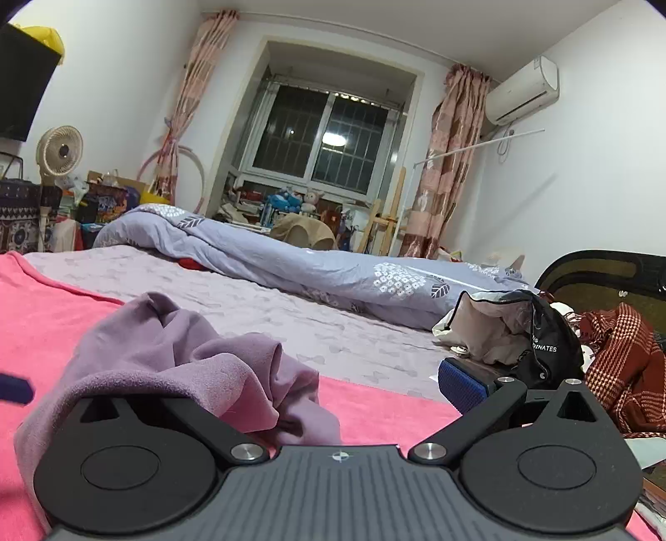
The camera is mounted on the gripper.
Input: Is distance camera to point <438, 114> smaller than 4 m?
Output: yes
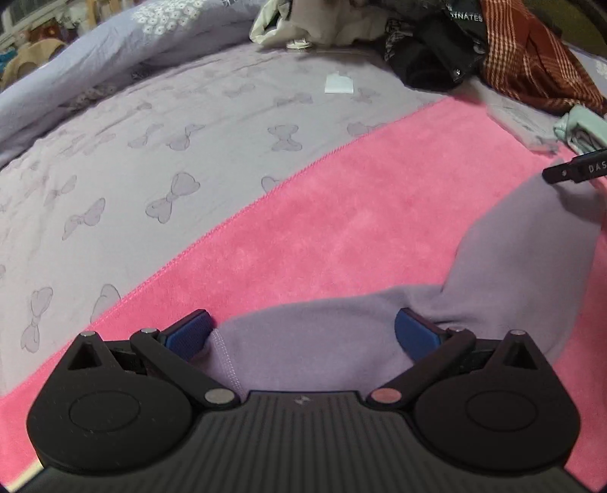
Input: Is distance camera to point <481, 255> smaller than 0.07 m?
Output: no
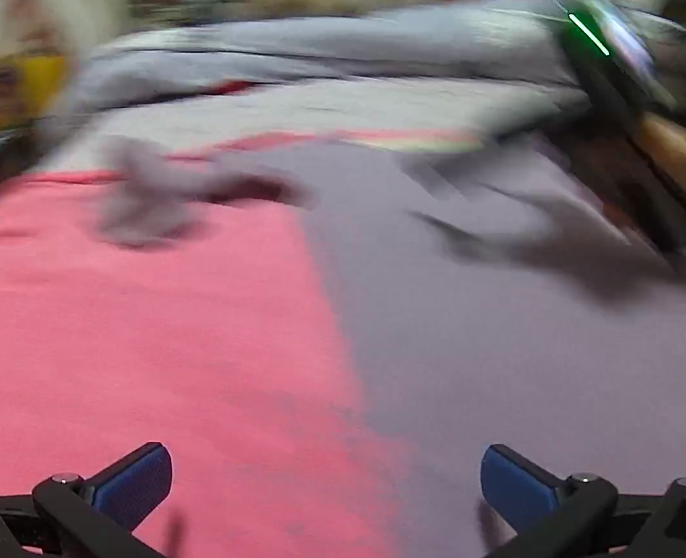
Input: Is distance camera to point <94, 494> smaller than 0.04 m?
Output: no
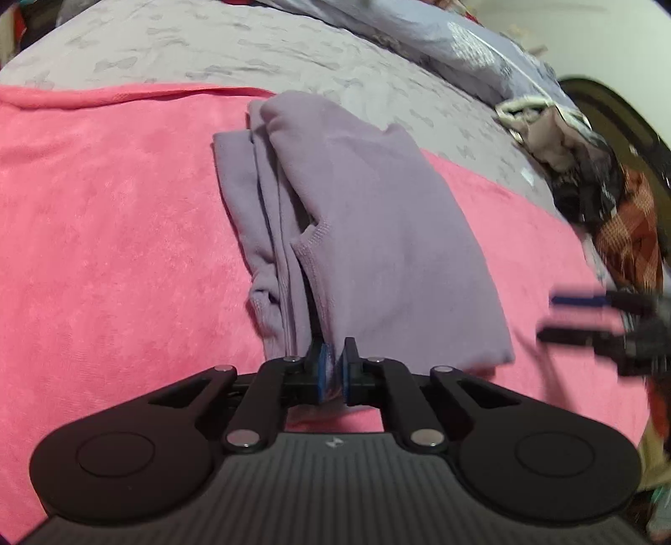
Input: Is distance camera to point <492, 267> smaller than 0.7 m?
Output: yes
